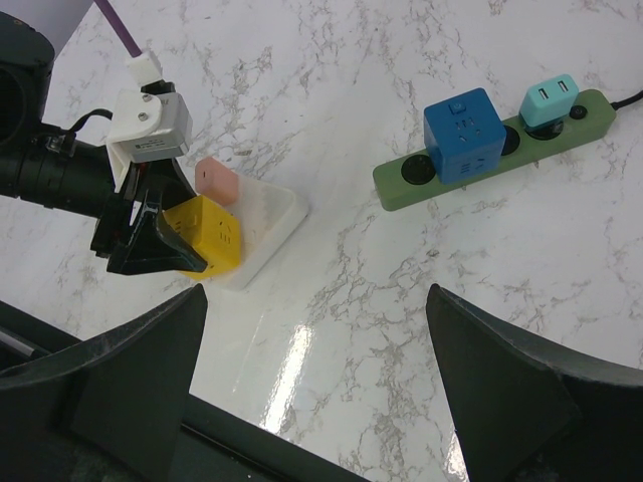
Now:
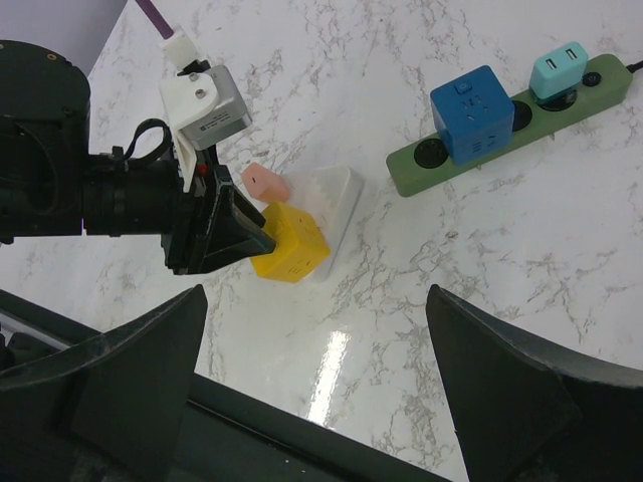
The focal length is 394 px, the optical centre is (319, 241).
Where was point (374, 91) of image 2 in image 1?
[364, 100]
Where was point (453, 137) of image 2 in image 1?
[443, 155]
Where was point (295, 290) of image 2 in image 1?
[270, 298]
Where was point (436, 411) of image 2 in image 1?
[406, 431]
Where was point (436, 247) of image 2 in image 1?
[416, 264]
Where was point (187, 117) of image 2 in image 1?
moved
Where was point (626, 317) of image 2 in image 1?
[595, 348]
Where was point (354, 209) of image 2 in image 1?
[336, 218]
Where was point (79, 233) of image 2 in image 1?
moved
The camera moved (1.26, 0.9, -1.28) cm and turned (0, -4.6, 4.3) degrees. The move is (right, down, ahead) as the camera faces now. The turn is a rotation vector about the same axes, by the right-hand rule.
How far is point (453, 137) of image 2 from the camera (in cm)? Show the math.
Match in image 1: (443, 155)
Lens distortion: small
Without the rotation = (443, 155) rotated by (0, 4.6, -4.3) degrees = (472, 142)
Shift in x = 472 − 453 = 19 px
Pixels from centre = 472 − 319 = 153 px
Depth = (focal length × move right − pixels from centre × move ahead) ÷ shift = (394 × 1.26 − 153 × (-1.28)) ÷ 19 = (496.44 − (-195.84)) ÷ 19 = 692.28 ÷ 19 = 36.4 cm
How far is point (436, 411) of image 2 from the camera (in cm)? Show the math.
Match in image 1: (406, 431)
Lens distortion: small
Without the rotation = (406, 431) rotated by (0, 4.6, -4.3) degrees = (454, 427)
Shift in x = 454 − 436 = 18 px
Pixels from centre = 454 − 319 = 135 px
Depth = (focal length × move right − pixels from centre × move ahead) ÷ shift = (394 × 1.26 − 135 × (-1.28)) ÷ 18 = (496.44 − (-172.8)) ÷ 18 = 669.24 ÷ 18 = 37.2 cm
